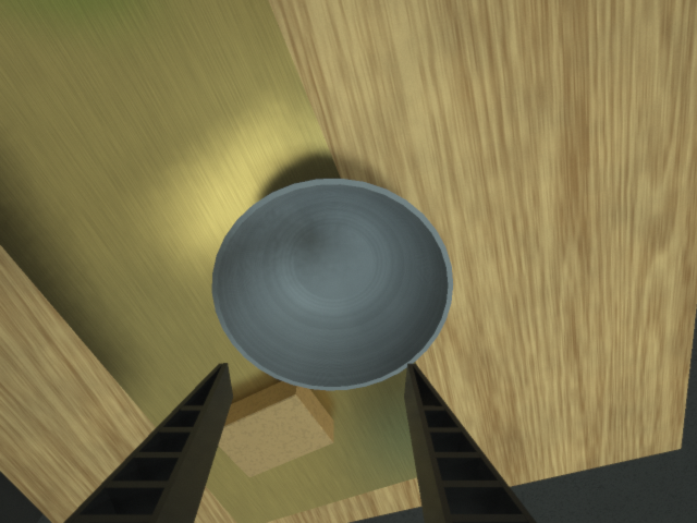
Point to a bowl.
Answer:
(332, 284)

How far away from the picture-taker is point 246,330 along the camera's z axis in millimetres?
243

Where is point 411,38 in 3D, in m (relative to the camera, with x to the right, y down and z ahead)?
(0.035, -0.124, 0.213)

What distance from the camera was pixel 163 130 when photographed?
228mm

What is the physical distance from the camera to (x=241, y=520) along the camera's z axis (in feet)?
1.246

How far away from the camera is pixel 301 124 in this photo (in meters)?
0.229

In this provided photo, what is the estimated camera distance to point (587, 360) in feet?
1.025

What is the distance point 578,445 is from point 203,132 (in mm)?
408

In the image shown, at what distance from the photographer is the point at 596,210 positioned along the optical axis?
25.9cm

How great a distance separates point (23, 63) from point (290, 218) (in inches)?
6.58

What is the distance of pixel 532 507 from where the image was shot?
70.84 inches

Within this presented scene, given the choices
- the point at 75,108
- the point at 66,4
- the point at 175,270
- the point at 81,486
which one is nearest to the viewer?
the point at 66,4

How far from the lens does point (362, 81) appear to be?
0.221 metres

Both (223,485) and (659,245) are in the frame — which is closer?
(659,245)

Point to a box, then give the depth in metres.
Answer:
(274,427), 0.297 metres

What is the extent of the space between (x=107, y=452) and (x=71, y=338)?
0.121 m

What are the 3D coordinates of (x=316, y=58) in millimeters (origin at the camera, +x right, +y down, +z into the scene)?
(-18, -114, 215)

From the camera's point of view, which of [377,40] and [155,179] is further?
[155,179]

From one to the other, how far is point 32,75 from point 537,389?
413 millimetres
